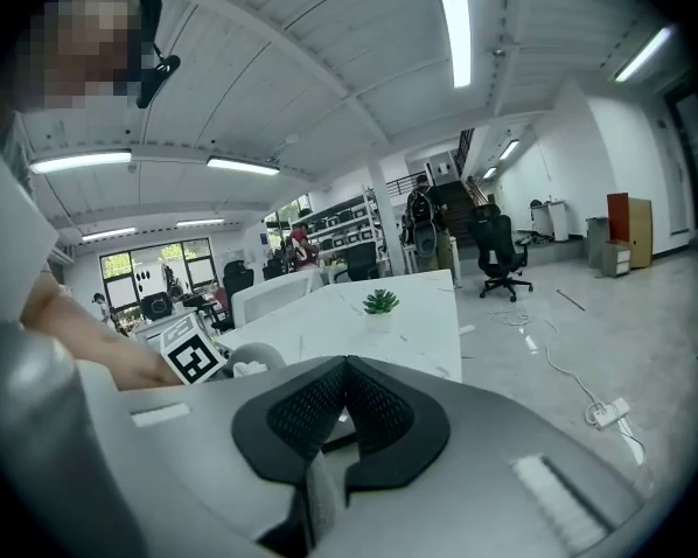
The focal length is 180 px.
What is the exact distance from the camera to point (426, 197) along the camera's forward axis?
2.016 metres

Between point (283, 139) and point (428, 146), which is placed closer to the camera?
point (283, 139)

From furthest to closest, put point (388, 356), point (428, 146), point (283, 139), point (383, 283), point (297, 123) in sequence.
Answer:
point (428, 146) → point (283, 139) → point (297, 123) → point (383, 283) → point (388, 356)

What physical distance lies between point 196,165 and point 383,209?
3.404 m

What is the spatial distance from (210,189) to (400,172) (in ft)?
25.760

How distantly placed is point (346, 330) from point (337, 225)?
3119 millimetres

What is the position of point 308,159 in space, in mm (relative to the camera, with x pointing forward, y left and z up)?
(3022, 799, 2360)

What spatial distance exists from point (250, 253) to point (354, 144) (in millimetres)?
4616

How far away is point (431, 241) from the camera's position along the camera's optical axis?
2125mm

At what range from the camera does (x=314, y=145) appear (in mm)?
2595

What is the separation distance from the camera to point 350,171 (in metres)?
3.469

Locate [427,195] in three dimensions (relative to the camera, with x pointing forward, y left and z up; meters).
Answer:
(2.028, -1.019, 1.069)

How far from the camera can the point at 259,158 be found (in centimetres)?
249.2

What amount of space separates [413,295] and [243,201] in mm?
5063

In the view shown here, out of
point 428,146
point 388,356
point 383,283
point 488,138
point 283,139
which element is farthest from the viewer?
point 428,146

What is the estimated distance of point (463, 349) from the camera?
123.0 centimetres

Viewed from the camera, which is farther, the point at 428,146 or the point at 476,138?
the point at 428,146

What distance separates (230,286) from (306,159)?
2784mm

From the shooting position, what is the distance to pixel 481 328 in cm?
138.1

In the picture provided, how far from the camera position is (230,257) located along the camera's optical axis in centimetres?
492.4

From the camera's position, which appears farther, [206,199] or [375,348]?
[206,199]

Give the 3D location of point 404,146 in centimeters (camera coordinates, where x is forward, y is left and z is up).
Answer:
(271.3, -103.7, 245.1)

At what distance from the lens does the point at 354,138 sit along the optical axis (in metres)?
2.630
